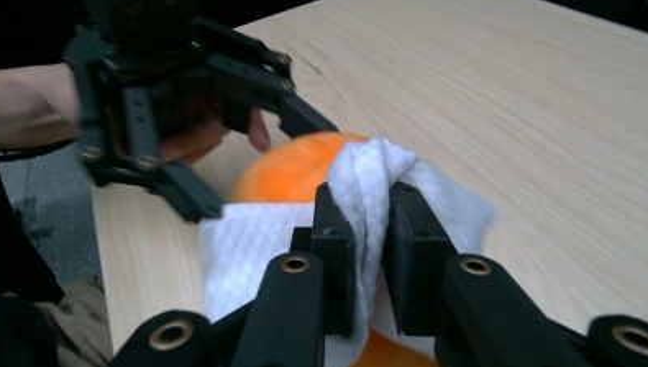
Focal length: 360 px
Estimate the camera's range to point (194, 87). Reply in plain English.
19.3 centimetres from the camera.
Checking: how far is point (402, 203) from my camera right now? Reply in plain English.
Roughly 8.8 centimetres.
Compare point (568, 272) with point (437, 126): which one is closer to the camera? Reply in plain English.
Point (568, 272).
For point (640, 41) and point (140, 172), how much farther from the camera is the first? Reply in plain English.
23.8 centimetres, approximately.
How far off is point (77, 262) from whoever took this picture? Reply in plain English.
Depth: 111.4 centimetres.
